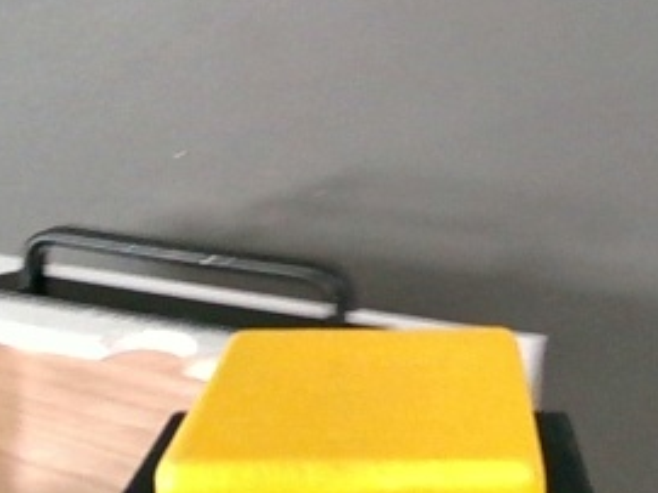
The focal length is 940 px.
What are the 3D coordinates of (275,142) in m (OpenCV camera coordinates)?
(-0.031, -0.062, 0.557)

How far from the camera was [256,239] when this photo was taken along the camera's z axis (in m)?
0.582

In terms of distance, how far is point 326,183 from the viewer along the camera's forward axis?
555 mm

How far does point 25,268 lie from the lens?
0.458 metres

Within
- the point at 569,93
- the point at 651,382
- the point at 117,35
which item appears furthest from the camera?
the point at 117,35

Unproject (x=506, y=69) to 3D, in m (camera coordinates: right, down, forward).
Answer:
(0.097, -0.096, 0.500)

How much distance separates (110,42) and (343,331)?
0.453 metres

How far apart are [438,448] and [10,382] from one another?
0.440 meters

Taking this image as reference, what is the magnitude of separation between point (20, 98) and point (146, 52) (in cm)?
9.6

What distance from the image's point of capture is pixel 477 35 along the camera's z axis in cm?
49.9

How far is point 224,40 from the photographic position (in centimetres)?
54.6

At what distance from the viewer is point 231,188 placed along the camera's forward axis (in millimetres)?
575

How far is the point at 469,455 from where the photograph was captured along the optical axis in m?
0.117

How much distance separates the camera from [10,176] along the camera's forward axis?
0.622 m

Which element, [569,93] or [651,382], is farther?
[651,382]

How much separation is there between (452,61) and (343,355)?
0.383 m

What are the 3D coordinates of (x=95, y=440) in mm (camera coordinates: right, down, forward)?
(-120, 99, 513)

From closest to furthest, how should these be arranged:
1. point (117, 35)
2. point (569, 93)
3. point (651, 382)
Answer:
point (569, 93)
point (651, 382)
point (117, 35)

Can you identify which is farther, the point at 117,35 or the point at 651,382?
the point at 117,35

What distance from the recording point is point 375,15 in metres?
0.513

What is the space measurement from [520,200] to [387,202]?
7.8cm
